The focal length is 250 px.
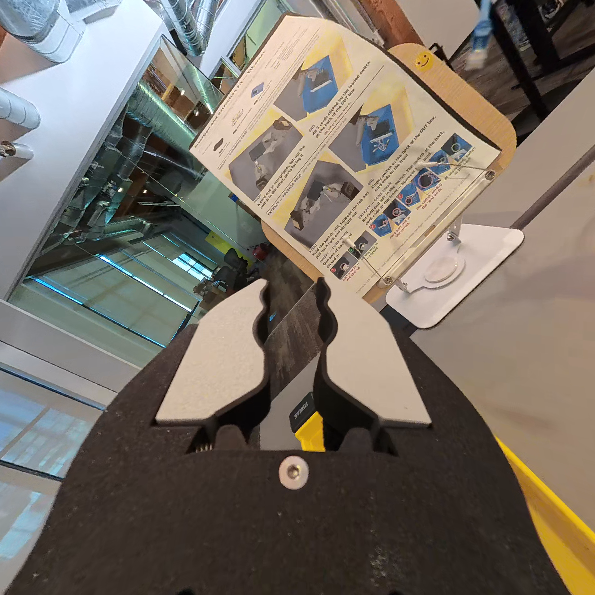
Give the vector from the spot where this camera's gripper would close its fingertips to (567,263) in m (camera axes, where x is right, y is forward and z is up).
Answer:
(0.360, 0.188, 0.037)

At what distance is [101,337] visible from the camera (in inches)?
116.40

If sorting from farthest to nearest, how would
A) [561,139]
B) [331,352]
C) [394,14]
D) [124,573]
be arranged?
[394,14]
[561,139]
[331,352]
[124,573]

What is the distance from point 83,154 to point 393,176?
9.437ft

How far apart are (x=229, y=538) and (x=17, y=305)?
3903mm

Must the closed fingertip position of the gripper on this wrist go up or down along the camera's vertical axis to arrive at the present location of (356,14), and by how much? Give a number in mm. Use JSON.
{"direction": "up", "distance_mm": 3929}

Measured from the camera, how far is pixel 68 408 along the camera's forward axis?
249.9 cm

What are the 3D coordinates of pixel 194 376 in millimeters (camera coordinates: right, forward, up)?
(-30, 73, -23)

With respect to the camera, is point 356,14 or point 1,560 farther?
point 356,14

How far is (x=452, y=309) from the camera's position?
0.425 metres

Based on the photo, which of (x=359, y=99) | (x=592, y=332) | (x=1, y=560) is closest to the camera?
(x=592, y=332)

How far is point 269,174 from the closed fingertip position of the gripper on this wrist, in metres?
0.316

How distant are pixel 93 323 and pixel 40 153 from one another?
1739 mm

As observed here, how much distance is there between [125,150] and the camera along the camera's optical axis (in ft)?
11.577

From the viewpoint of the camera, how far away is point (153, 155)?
4157 mm

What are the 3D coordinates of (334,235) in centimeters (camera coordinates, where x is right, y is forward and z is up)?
(5.8, 39.1, 9.7)

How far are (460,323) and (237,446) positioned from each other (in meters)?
0.440

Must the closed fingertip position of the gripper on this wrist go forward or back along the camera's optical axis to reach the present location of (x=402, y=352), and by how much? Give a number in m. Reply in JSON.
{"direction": "back", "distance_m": 0.061}

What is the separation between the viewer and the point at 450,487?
0.166 ft

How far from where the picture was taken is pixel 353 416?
0.066 metres

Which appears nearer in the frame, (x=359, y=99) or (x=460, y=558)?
(x=460, y=558)

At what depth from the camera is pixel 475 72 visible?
2945mm

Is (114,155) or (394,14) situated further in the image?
(114,155)

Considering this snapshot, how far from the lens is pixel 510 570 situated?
0.127ft

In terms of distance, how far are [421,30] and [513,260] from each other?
17.824 feet

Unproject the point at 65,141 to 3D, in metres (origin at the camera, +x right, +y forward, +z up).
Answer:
(-1.956, 2.108, 1.318)

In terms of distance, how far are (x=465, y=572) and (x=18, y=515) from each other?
305.8 centimetres
